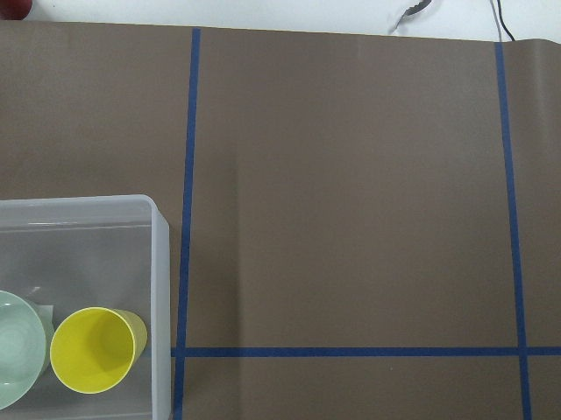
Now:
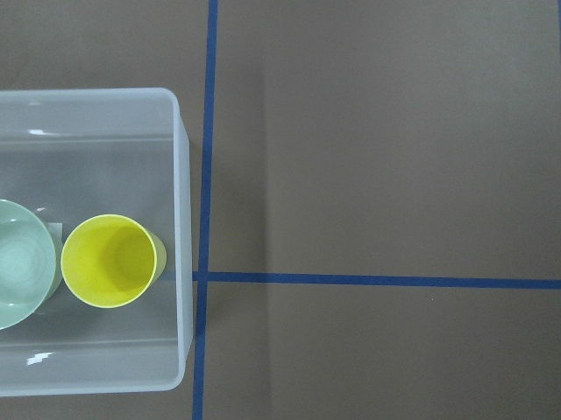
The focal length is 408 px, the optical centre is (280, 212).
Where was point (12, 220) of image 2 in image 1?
[7, 304]
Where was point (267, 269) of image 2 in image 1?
[239, 344]
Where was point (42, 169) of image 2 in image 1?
[35, 256]
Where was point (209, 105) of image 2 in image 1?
[187, 194]
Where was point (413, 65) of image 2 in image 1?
[369, 154]
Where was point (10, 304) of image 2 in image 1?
[5, 384]
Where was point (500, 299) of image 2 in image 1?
[454, 367]
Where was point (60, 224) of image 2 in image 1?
[51, 306]
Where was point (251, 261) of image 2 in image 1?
[225, 336]
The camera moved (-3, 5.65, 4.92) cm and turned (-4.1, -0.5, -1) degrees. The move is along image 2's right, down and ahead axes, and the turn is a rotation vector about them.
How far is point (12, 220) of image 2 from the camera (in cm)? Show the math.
In image 1: (7, 304)
Lens distortion: small
With the camera's turn undone = (7, 304) rotated by (4.1, 0.5, 1) degrees = (14, 269)
Shift in y = 269 - 220 = 49 px
Pixels from centre = 269 - 212 = 57 px
Depth = (focal length * move down - pixels from centre * move ahead) / shift = (408 * 5.65 - 57 * 4.92) / 49 = (2305.2 - 280.44) / 49 = 2024.76 / 49 = 41.3 cm
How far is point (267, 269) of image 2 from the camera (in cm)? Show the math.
In image 1: (239, 344)
Lens distortion: small
With the camera's turn undone = (239, 344) rotated by (4.1, 0.5, 1) degrees = (241, 312)
Shift in y = 312 - 269 = 43 px
Pixels from centre = 312 - 212 = 100 px
Depth = (focal length * move down - pixels from centre * move ahead) / shift = (408 * 5.65 - 100 * 4.92) / 43 = (2305.2 - 492) / 43 = 1813.2 / 43 = 42.2 cm
